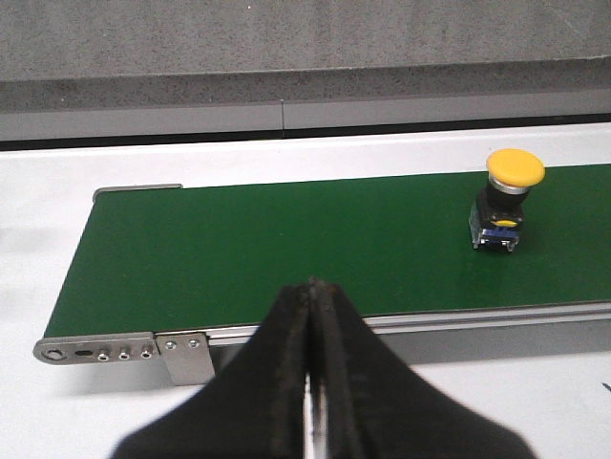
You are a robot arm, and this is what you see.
Compute the depth of the spot at (x=431, y=201) in camera coordinates. (in centimetres) Digits only. Answer: 40.9
Taking depth into account, what's the distance between the spot at (x=115, y=150) and the spot at (x=217, y=269), in centimetres? Digits only. Answer: 30.3
Please determine how far apart the spot at (x=305, y=123) and the spot at (x=342, y=207) are. (in centimetres) Digits only. Answer: 22.1
